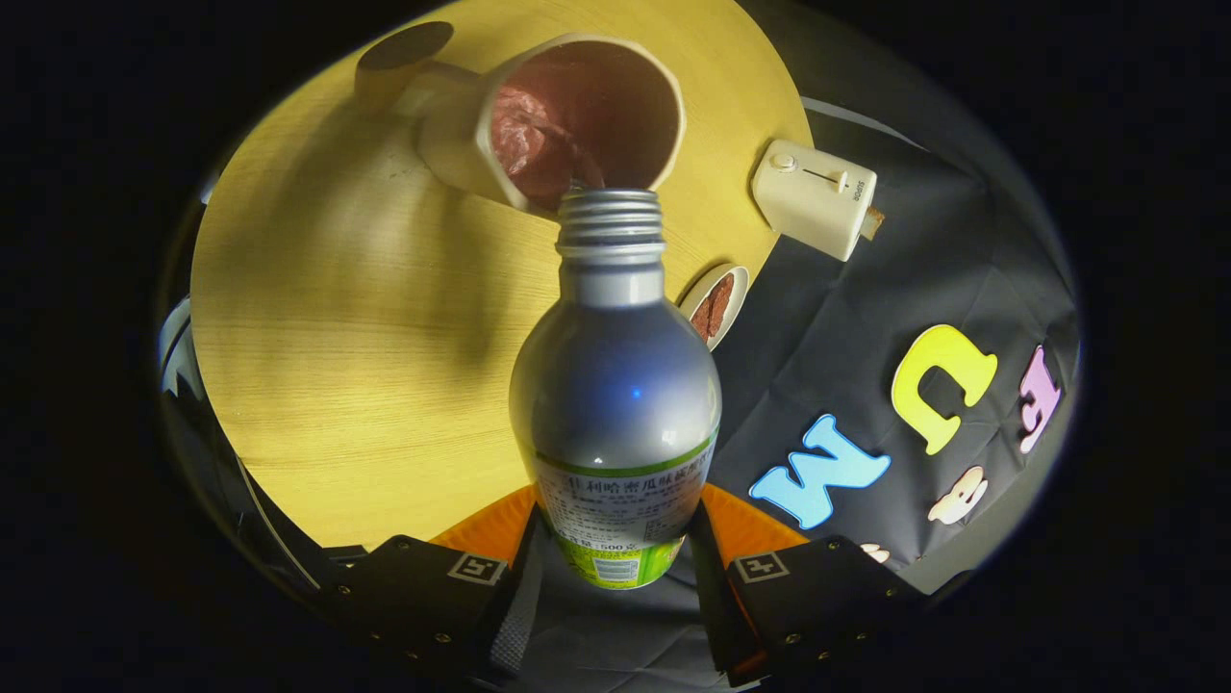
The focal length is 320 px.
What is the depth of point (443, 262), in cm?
20.2
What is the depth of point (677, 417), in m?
0.08
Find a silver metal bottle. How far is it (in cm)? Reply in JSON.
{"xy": [613, 388], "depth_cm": 7.3}
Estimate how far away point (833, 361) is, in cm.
61.4
